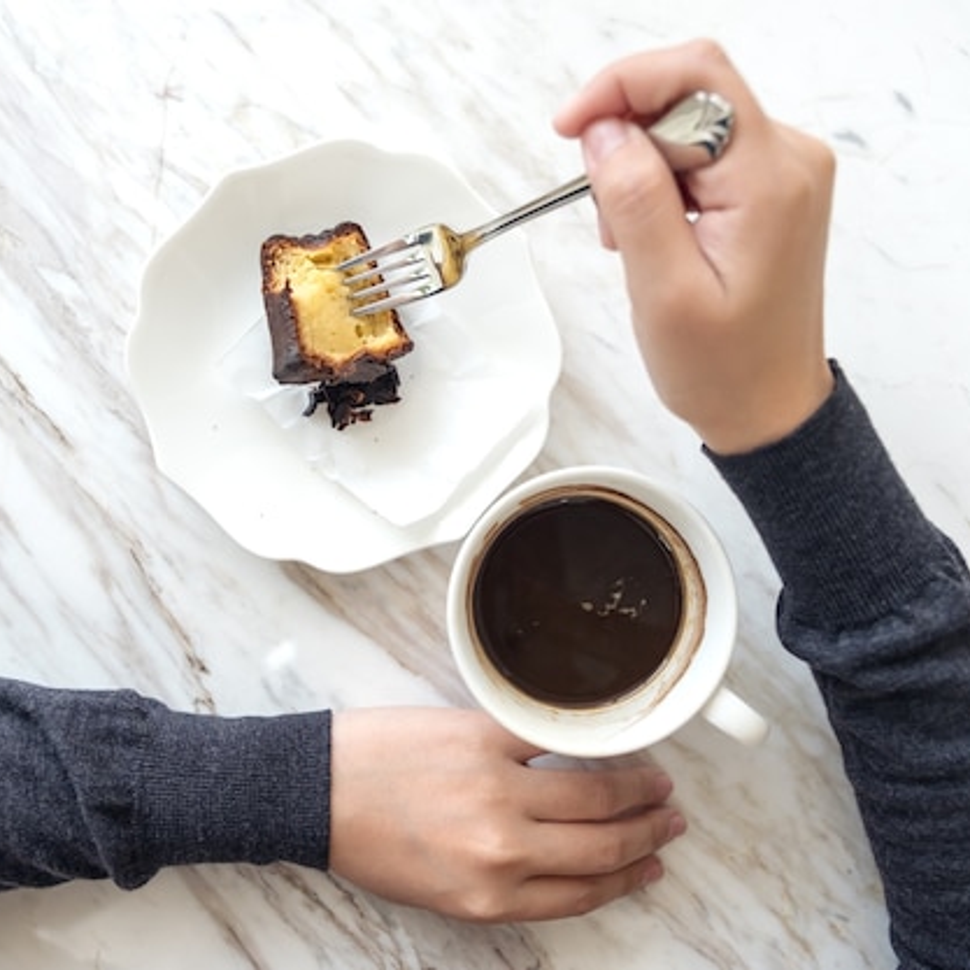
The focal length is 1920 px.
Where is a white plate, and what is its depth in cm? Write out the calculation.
Position in the image: (301, 454)
Edge pixels: (143, 287), (538, 450)
Apparent size = √((538 − 143)² + (450 − 287)²) = 427 px
Actual size ≈ 15.7 cm
Distance = focal length × actual size ÷ apparent size = 1920 × 15.7 ÷ 427 = 70.6 cm
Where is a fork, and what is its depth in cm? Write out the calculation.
Position in the image: (450, 250)
Edge pixels: (352, 296), (729, 115)
Apparent size = √((729 − 352)² + (296 − 115)²) = 418 px
Actual size ≈ 14.7 cm
Distance = focal length × actual size ÷ apparent size = 1920 × 14.7 ÷ 418 = 67.5 cm
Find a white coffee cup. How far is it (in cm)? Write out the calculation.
Position in the image: (664, 685)
Edge pixels: (475, 524), (759, 740)
Apparent size = √((759 − 475)² + (740 − 524)²) = 357 px
Actual size ≈ 12.4 cm
Distance = focal length × actual size ÷ apparent size = 1920 × 12.4 ÷ 357 = 66.7 cm
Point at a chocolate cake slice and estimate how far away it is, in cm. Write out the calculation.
Position in the image: (329, 324)
Edge pixels: (289, 236), (366, 419)
Apparent size = √((366 − 289)² + (419 − 236)²) = 199 px
Actual size ≈ 7.2 cm
Distance = focal length × actual size ÷ apparent size = 1920 × 7.2 ÷ 199 = 69.5 cm
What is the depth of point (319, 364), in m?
0.689
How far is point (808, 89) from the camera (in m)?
0.731
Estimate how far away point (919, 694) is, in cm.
64.2
